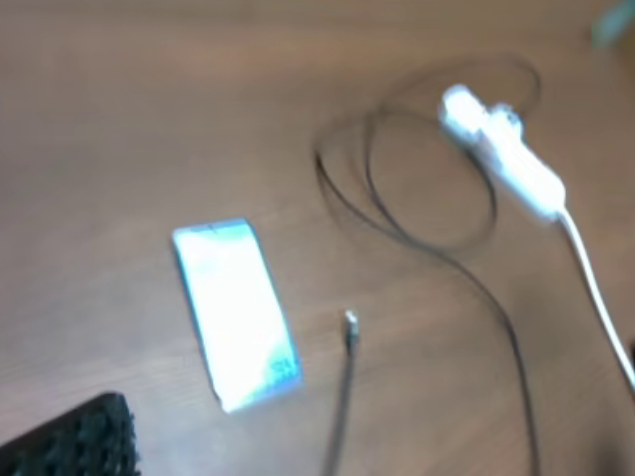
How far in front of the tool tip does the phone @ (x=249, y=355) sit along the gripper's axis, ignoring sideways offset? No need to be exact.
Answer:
Around 30 cm forward.
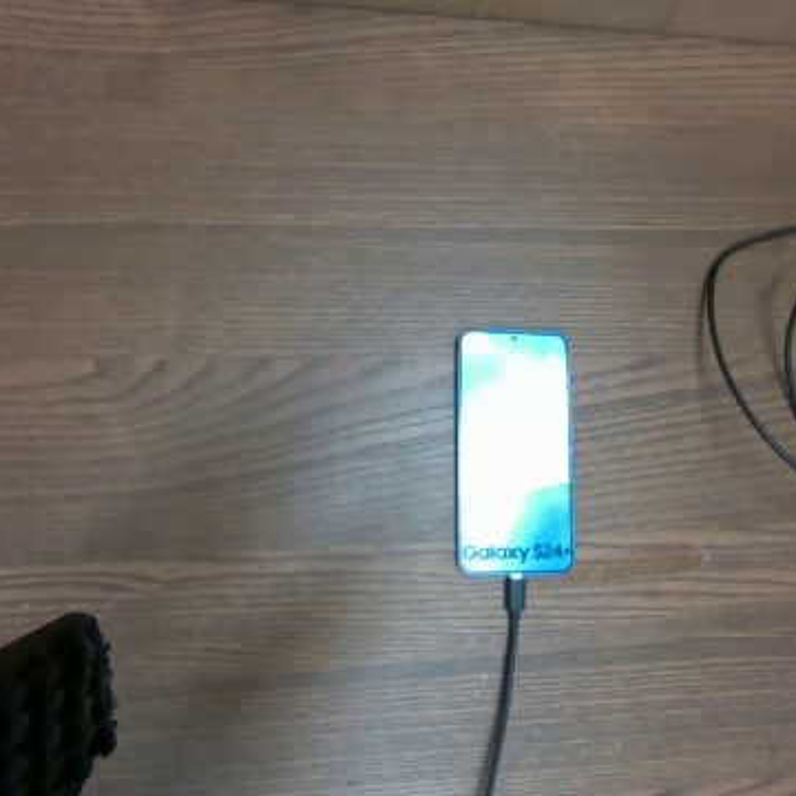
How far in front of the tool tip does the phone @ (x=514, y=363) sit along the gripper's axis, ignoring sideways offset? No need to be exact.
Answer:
Around 37 cm forward.
